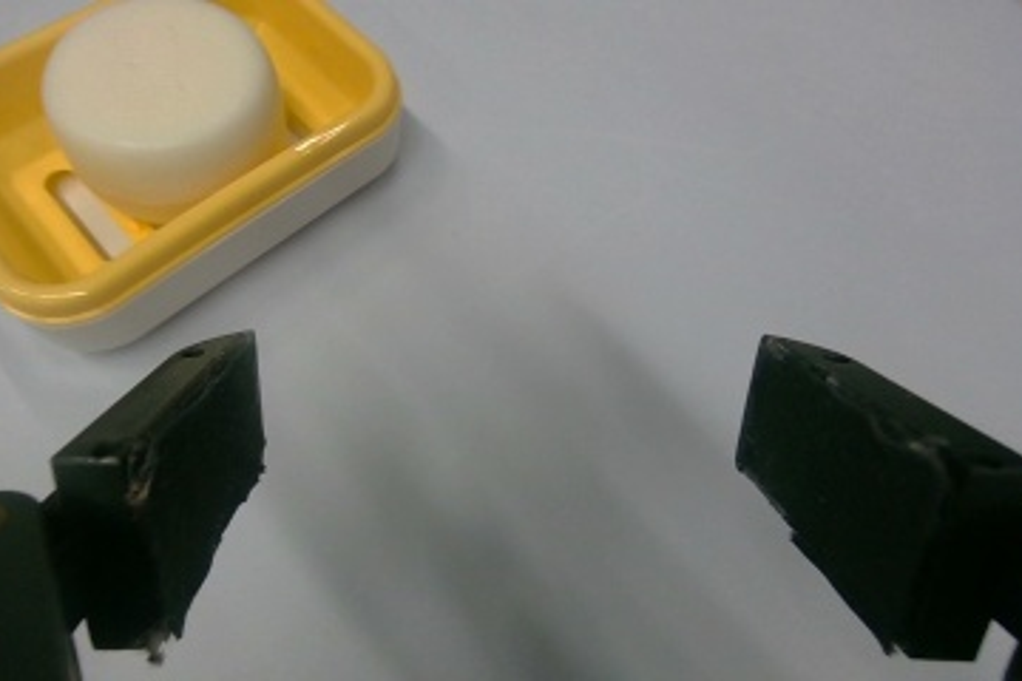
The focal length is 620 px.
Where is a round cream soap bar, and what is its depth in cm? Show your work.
Location: (163, 92)
Edges: (68, 156), (253, 39)
Span in the image = √((253 − 68)² + (156 − 39)²) = 219 px
Physical span ≈ 6.1 cm
Distance from the camera = focal length × physical span / span in the image = 620 × 6.1 / 219 = 17.3 cm
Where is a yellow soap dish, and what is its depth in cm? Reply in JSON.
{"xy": [95, 282], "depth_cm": 15.6}
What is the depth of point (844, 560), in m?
0.073
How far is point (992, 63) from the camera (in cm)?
26.5
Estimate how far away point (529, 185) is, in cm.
22.2
